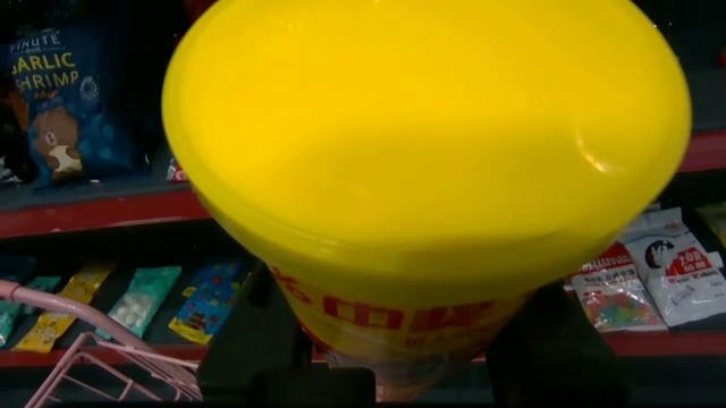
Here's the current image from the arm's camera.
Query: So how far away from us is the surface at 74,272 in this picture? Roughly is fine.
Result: 104 cm
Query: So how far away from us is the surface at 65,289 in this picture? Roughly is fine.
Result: 100 cm
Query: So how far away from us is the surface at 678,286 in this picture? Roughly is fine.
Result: 67 cm
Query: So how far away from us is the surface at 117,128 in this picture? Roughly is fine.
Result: 57 cm
